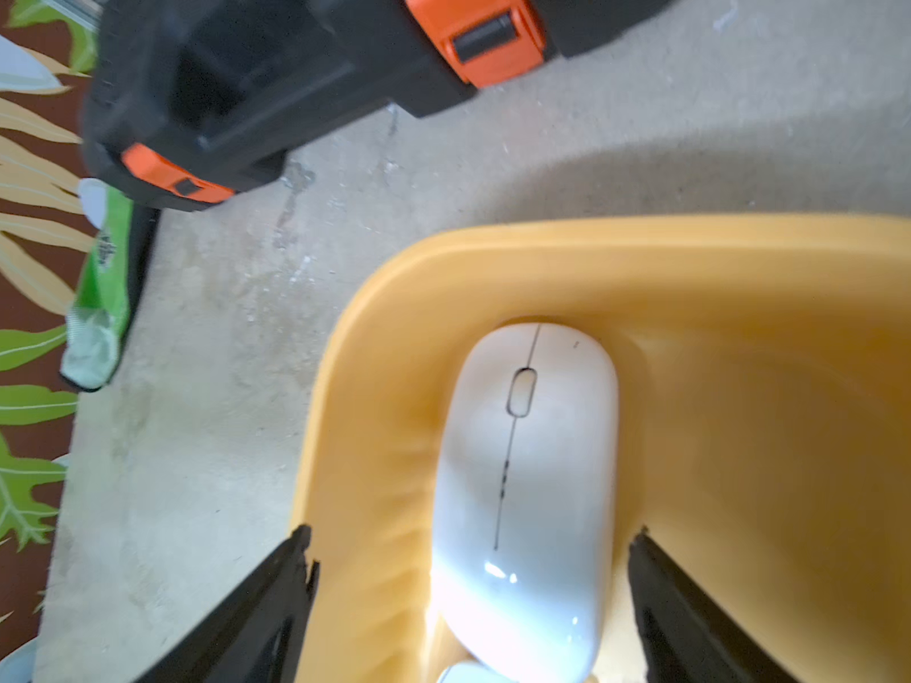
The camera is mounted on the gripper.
**To centre the rounded yellow plastic tub at pixel (x=831, y=437) in the photo, should the camera be panned right or left?
1: right
2: left**
1: right

**If a curtain were drawn across the photo starting from the left edge, would the rounded yellow plastic tub at pixel (x=831, y=437) be hidden before the centre is?
1: no
2: yes**
1: no

